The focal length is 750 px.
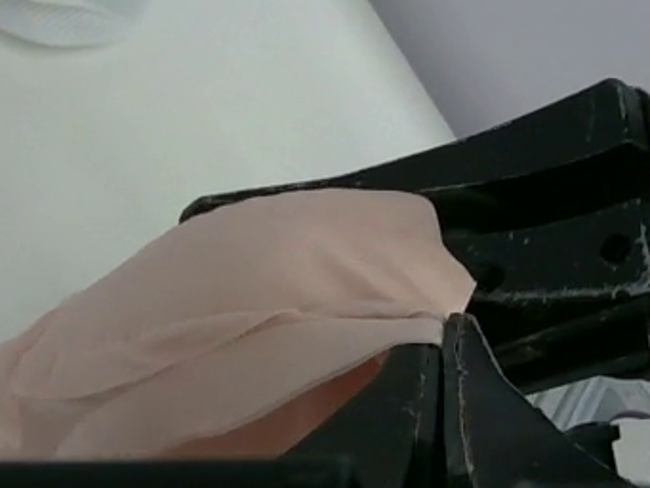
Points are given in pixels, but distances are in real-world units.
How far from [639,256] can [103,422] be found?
0.397 ft

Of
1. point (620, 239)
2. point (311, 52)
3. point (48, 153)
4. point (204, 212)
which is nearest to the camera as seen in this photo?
point (620, 239)

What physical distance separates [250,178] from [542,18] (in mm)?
388

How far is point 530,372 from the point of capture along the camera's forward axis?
0.209 meters

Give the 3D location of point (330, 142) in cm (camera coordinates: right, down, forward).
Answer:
(0.7, -10.0, 73.9)

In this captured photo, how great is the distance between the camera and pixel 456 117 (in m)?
0.914

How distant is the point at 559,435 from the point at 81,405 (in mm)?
111

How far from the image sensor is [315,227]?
17.7 centimetres

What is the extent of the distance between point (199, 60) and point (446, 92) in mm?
352

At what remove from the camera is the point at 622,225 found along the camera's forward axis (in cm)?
17.0

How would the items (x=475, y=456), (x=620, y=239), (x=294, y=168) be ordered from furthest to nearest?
1. (x=294, y=168)
2. (x=620, y=239)
3. (x=475, y=456)

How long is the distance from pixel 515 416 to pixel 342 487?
2.15 inches

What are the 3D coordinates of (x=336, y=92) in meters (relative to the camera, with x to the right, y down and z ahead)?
(0.013, -0.156, 0.773)

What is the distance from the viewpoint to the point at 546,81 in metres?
0.830

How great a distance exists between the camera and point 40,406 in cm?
16.6

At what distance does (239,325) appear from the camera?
0.153 metres

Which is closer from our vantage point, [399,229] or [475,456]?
[475,456]

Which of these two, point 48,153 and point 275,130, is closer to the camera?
point 48,153

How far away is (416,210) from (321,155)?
541 mm

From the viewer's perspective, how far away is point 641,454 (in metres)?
0.582

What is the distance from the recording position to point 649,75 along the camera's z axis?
2.492ft

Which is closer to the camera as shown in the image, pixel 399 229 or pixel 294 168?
pixel 399 229

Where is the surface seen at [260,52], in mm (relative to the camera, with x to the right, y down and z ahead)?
(-59, -182, 722)
